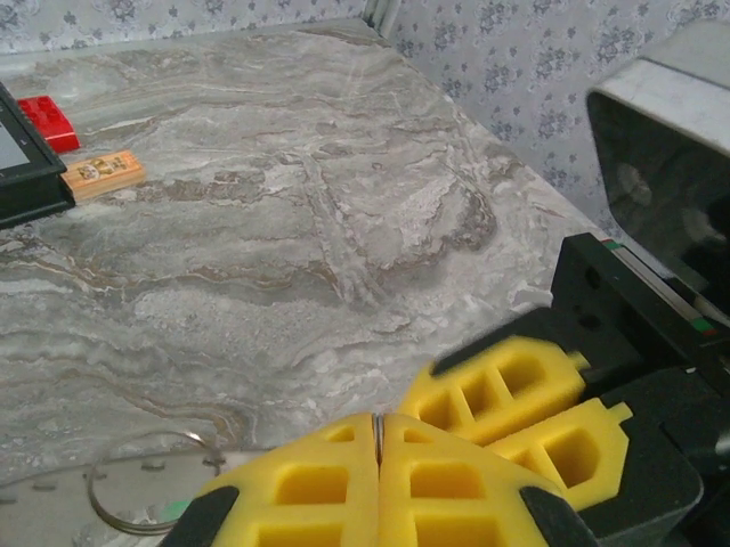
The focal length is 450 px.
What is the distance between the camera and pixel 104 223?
36.3cm

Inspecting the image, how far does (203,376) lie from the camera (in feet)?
1.056

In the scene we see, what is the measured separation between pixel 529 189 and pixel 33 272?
557 mm

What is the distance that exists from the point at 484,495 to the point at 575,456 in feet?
0.161

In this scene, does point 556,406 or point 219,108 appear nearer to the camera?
point 556,406

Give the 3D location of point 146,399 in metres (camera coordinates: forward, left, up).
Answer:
(0.300, 0.151, -0.085)

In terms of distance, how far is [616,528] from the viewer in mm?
84

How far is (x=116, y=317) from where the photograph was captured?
0.324m

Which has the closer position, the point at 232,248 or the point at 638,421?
the point at 638,421

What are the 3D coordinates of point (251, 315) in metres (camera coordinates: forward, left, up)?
(0.363, 0.096, -0.033)

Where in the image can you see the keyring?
(91, 488)

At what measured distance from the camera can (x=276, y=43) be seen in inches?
23.86

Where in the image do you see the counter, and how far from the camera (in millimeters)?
(285, 228), 426 millimeters

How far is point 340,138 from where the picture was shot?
0.533 m

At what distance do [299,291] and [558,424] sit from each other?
0.310 metres

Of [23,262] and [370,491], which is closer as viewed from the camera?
[370,491]

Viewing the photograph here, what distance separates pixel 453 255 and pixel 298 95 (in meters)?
0.280

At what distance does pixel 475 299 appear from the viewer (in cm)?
45.8

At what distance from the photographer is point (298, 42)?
62.7 cm
